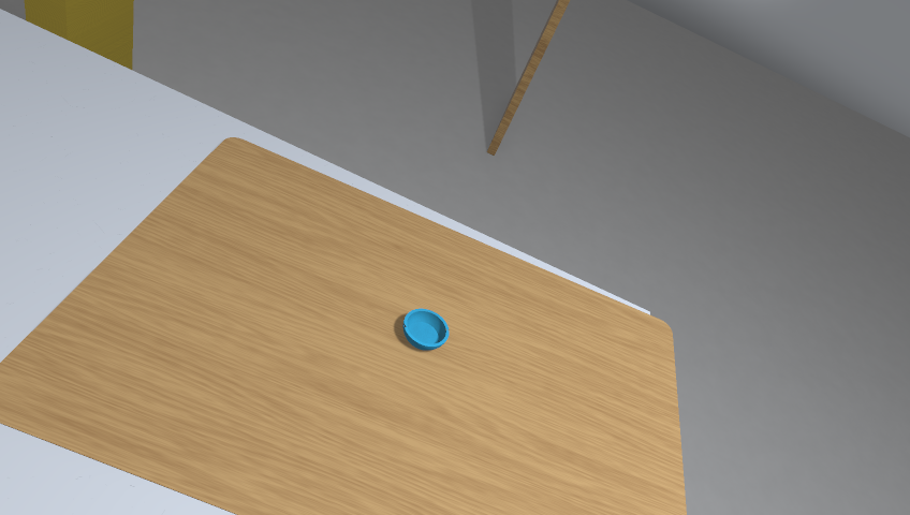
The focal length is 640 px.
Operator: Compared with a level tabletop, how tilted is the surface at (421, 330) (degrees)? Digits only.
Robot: 0
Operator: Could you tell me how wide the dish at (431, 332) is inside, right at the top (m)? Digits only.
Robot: 0.045
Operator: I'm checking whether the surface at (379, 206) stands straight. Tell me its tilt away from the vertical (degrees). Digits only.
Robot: 90
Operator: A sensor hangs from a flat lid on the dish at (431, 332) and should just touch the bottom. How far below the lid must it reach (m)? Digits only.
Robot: 0.013
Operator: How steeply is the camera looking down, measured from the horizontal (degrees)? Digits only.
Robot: 40
